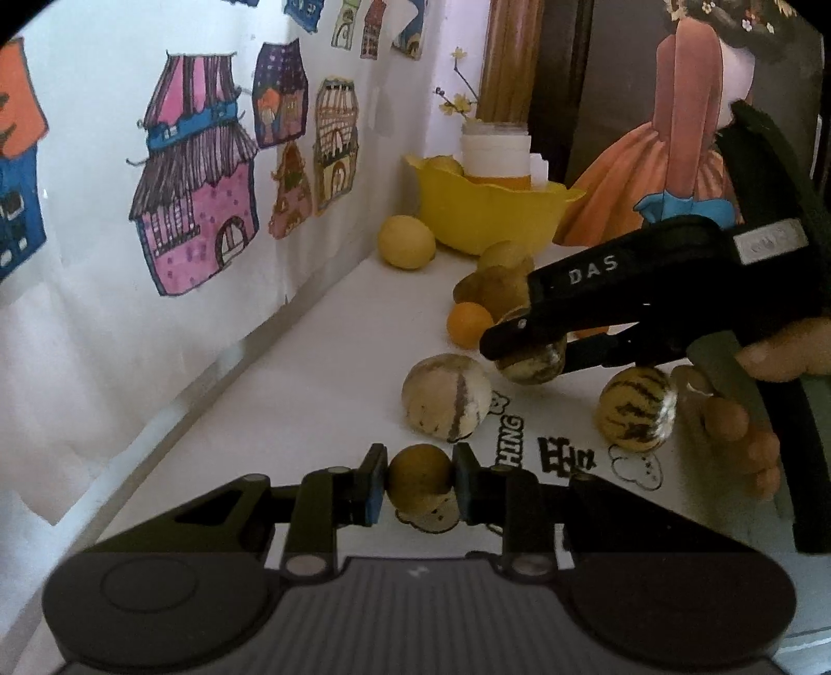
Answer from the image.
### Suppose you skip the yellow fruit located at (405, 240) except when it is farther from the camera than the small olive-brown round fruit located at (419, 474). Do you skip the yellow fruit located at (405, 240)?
no

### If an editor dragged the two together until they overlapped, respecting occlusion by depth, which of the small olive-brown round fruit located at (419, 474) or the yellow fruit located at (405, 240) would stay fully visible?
the small olive-brown round fruit

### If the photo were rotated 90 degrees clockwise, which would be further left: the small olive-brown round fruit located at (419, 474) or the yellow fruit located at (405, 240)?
the small olive-brown round fruit

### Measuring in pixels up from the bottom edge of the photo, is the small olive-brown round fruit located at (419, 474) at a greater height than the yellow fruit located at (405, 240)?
no

